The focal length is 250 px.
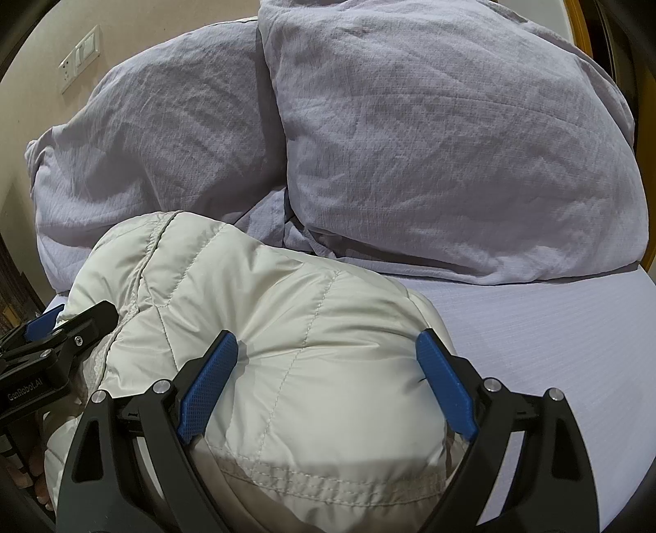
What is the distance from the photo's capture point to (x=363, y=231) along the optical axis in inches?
9.00

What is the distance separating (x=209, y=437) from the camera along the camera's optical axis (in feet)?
0.24

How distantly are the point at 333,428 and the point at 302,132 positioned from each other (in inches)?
8.89

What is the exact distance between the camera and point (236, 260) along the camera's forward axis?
0.446 ft

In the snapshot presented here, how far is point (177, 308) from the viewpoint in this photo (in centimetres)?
11.5

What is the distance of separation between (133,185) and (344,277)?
0.27 m

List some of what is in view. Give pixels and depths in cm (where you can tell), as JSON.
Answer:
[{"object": "jacket", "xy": [286, 311], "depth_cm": 12.0}, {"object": "wall switch plate", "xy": [80, 57]}]

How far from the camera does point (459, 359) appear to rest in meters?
0.08

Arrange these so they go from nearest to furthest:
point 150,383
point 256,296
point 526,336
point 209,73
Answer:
point 150,383 < point 256,296 < point 526,336 < point 209,73

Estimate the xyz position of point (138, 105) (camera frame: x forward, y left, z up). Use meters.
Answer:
(0.173, 0.205, 0.174)

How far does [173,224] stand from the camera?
148 mm

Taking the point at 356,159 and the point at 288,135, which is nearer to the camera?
the point at 356,159

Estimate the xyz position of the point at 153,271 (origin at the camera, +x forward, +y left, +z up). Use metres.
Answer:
(0.125, 0.104, -0.003)

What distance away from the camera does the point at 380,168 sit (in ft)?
0.62

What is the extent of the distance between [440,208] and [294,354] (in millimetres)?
163

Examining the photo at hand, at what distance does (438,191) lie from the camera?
184 mm

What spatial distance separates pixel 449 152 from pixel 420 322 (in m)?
0.13

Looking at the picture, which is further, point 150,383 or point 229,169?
point 229,169
